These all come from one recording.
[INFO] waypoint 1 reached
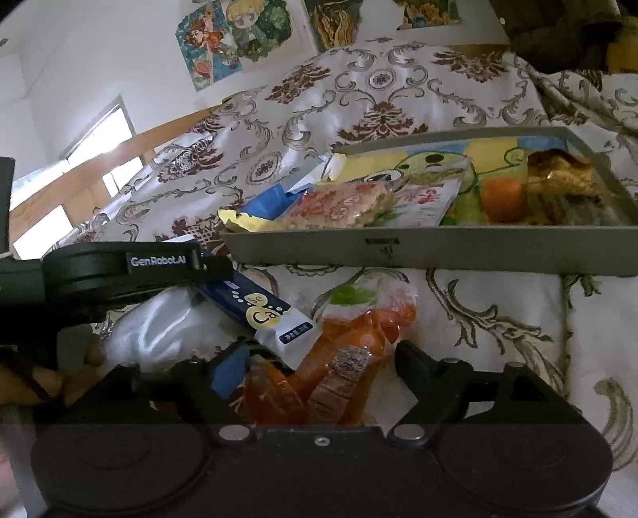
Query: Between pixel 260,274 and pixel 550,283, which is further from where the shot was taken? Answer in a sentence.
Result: Checking pixel 550,283 against pixel 260,274, the farther from the camera turns out to be pixel 260,274.
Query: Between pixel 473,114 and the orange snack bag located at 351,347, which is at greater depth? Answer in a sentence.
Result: Checking pixel 473,114 against the orange snack bag located at 351,347, the farther from the camera turns out to be pixel 473,114.
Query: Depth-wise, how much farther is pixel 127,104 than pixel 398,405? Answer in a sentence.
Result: Along the viewing axis, pixel 127,104 lies beyond pixel 398,405 by 97.3 cm.
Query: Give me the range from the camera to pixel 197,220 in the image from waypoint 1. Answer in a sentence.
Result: The range from the camera to pixel 197,220 in the image from waypoint 1 is 37.9 cm.
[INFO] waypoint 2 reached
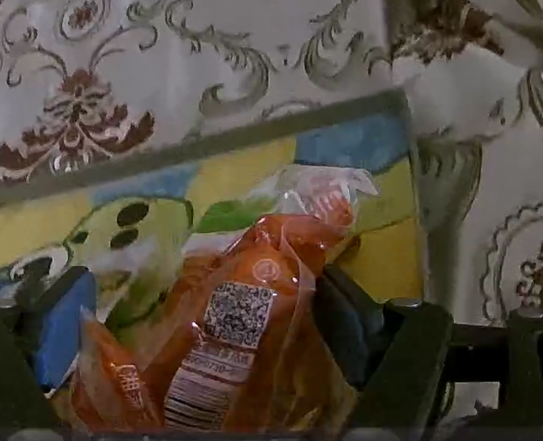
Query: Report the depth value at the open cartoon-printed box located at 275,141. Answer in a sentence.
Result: The open cartoon-printed box located at 275,141 is at a depth of 35.3 cm.
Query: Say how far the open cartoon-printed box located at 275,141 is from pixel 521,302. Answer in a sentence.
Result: A straight line from the open cartoon-printed box located at 275,141 to pixel 521,302 would be 19.7 cm long.
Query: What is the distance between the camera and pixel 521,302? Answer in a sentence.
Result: The estimated depth of pixel 521,302 from the camera is 19.8 cm.
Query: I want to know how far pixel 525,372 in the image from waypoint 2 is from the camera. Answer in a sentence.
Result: Seen from the camera, pixel 525,372 in the image from waypoint 2 lies at a depth of 7.4 cm.
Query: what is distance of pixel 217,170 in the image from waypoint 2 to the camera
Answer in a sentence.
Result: Looking through the camera, pixel 217,170 in the image from waypoint 2 is about 36.1 cm away.
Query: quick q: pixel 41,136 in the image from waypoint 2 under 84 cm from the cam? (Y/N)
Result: Y
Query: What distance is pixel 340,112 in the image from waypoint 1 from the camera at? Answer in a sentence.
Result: From where the picture was taken, pixel 340,112 in the image from waypoint 1 is about 48.9 cm away.
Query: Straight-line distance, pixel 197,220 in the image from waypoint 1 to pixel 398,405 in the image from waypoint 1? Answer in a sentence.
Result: In the real scene, pixel 197,220 in the image from waypoint 1 and pixel 398,405 in the image from waypoint 1 are separated by 35.4 cm, point to point.
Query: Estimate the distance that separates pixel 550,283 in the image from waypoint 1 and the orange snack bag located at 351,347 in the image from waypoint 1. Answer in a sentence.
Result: The orange snack bag located at 351,347 in the image from waypoint 1 lies at a distance from pixel 550,283 in the image from waypoint 1 of about 12.9 cm.
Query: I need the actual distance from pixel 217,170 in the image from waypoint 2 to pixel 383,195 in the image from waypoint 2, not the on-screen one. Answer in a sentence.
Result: Pixel 217,170 in the image from waypoint 2 and pixel 383,195 in the image from waypoint 2 are 11.9 cm apart.
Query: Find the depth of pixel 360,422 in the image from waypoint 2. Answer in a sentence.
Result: The range from the camera to pixel 360,422 in the image from waypoint 2 is 6.4 cm.
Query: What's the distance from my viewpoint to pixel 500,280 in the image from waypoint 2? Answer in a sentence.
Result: The z-distance from the camera to pixel 500,280 in the image from waypoint 2 is 21.0 cm.
